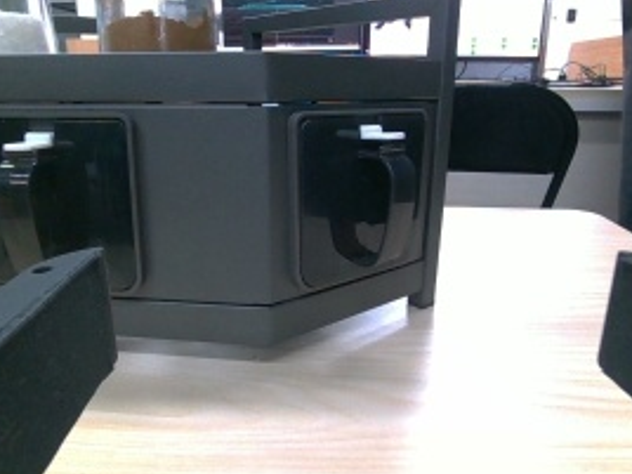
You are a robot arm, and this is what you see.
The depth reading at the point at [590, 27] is 190.5 centimeters.
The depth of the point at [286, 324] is 14.3 centimeters.
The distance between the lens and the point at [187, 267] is 14.0 centimeters.
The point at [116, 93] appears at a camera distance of 13.2 centimeters.
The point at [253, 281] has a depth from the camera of 13.7 centimeters.
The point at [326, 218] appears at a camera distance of 14.2 centimeters.
